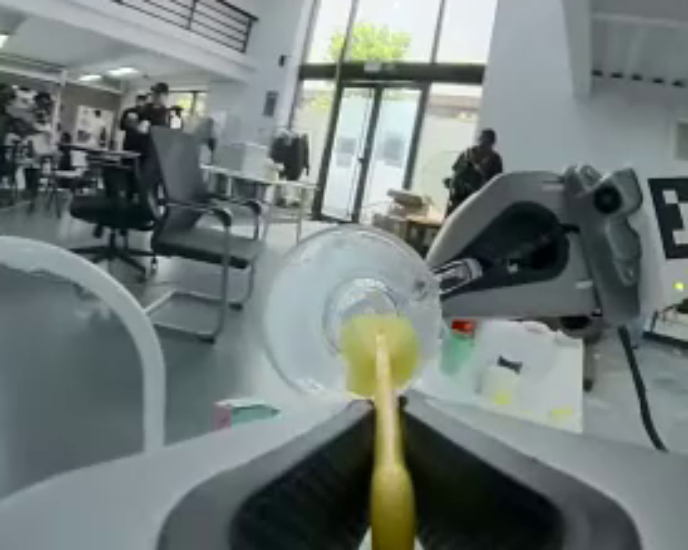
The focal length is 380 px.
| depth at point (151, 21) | 4236 millimetres. |
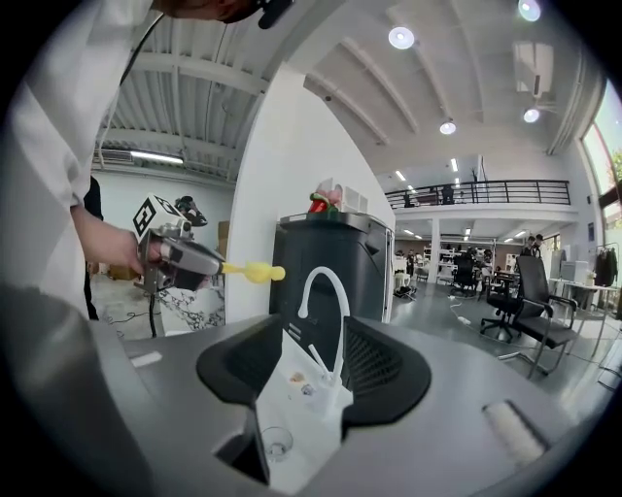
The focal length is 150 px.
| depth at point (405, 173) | 4833 millimetres. |
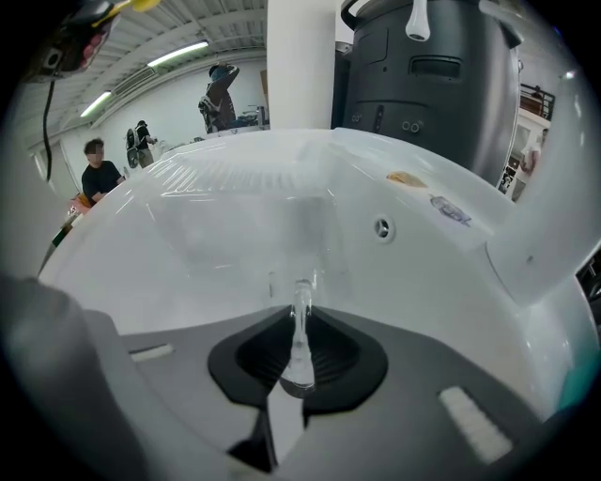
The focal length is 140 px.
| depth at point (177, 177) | 193 millimetres. |
